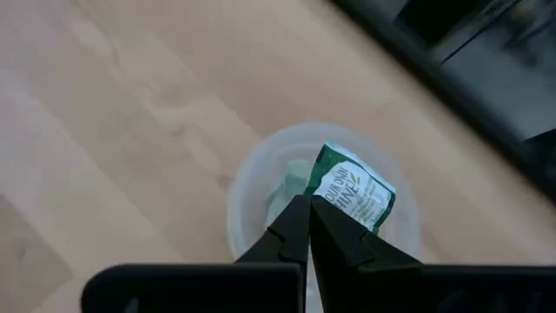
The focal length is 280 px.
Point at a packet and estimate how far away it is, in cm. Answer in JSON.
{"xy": [344, 181], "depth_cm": 11.3}
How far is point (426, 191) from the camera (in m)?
0.230
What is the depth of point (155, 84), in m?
0.208
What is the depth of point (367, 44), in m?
0.276
